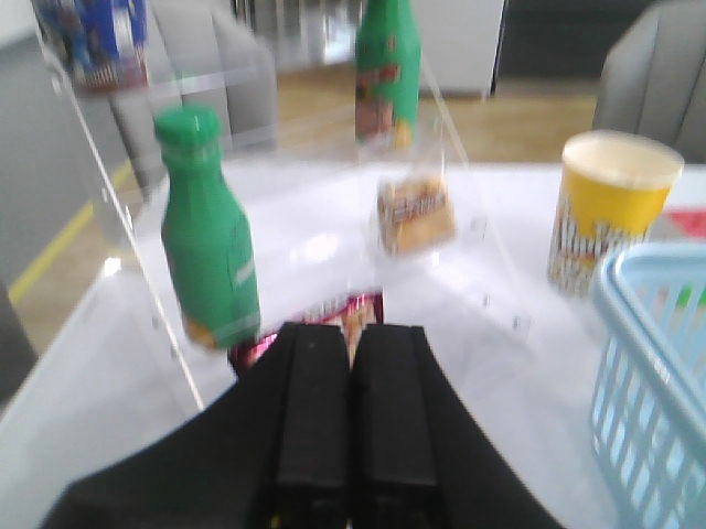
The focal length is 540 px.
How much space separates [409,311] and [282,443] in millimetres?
579

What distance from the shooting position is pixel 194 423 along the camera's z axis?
77mm

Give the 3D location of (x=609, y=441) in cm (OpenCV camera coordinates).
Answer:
(21.2, 16.7, 45.2)

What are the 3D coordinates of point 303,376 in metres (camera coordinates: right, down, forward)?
(-0.009, 0.024, 0.095)

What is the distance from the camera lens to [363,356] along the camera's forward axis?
0.10 meters

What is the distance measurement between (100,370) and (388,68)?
42.8 cm

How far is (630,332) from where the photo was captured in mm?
357

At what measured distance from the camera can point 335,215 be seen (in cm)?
82.9

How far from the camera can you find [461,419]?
8.5 centimetres

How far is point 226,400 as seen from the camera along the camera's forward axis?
0.276 ft

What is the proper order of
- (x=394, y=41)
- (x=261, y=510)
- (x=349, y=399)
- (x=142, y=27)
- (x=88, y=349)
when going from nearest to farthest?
(x=261, y=510) → (x=349, y=399) → (x=142, y=27) → (x=394, y=41) → (x=88, y=349)

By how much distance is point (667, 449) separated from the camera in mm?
356

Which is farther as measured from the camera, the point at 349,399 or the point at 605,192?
the point at 605,192

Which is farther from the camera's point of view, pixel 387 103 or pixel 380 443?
pixel 387 103

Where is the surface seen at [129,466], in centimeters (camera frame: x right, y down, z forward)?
(-2.7, 2.8, 6.6)

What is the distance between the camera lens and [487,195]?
2.877 ft

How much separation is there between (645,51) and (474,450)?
69.64 inches

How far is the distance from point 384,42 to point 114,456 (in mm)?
449

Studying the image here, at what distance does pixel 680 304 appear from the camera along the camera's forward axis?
17.75 inches

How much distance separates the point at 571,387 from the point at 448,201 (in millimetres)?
228

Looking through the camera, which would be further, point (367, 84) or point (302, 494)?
point (367, 84)

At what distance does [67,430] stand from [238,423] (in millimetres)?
527

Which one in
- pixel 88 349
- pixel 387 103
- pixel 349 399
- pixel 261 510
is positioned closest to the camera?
pixel 261 510
